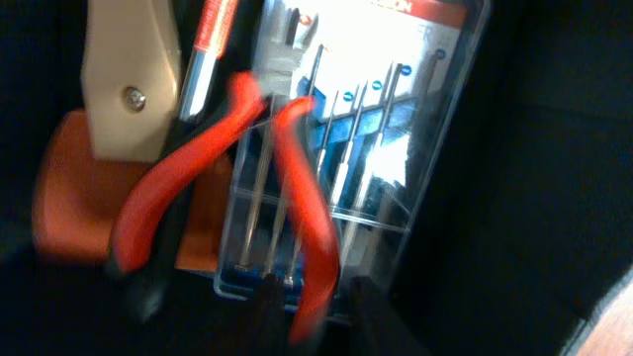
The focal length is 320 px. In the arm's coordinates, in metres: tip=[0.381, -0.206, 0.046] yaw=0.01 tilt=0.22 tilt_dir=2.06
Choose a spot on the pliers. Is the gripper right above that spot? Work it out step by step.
Pliers: pixel (183, 164)
Spot straight below the gripper: (315, 291)
Gap right in the image ≈ -0.042 m
Gap up in the image ≈ 0.035 m
Image right, in the arm's axes = (cos(yaw), sin(yaw)) = (cos(0.01), sin(0.01)) = (1.000, 0.010)
Image up, in the arm's axes = (-sin(yaw), cos(yaw)) = (-0.010, 1.000)
Move = gap right * image right + gap up * image up = -0.042 * (1.000, 0.010) + 0.035 * (-0.010, 1.000) = (-0.042, 0.035) m
New position = tip + move = (0.381, -0.206) + (-0.042, 0.035) = (0.339, -0.171) m
Distance to move = sqrt((-0.042)^2 + 0.035^2) = 0.055 m
Lined up (within 0.02 m)? 0.055 >= 0.02, so no
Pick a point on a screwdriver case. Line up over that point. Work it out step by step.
Screwdriver case: pixel (372, 54)
Spot straight below the gripper: (315, 291)
Gap right in the image ≈ 0.015 m
Gap up in the image ≈ 0.070 m
Image right, in the arm's axes = (cos(yaw), sin(yaw)) = (cos(0.01), sin(0.01)) = (1.000, 0.010)
Image up, in the arm's axes = (-sin(yaw), cos(yaw)) = (-0.010, 1.000)
Move = gap right * image right + gap up * image up = 0.015 * (1.000, 0.010) + 0.070 * (-0.010, 1.000) = (0.014, 0.070) m
New position = tip + move = (0.381, -0.206) + (0.014, 0.070) = (0.395, -0.136) m
Distance to move = sqrt(0.014^2 + 0.070^2) = 0.071 m
Already lined up (within 0.02 m)? 0.071 >= 0.02, so no
